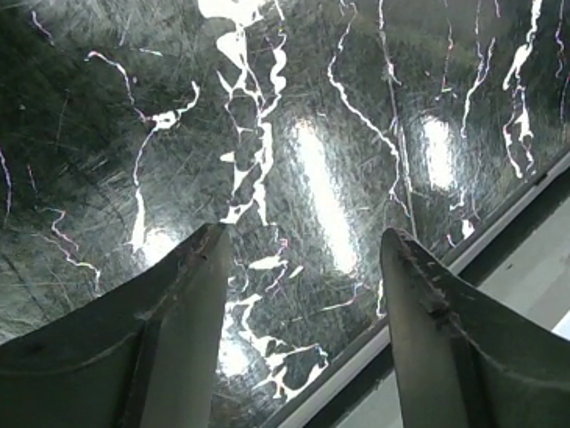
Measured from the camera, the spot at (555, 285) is 396 mm away.
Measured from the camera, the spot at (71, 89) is 143 mm away.
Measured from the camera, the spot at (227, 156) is 181 mm away.
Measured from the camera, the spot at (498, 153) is 281 mm away.
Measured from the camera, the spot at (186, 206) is 180 mm away.
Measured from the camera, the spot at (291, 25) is 173 mm away.
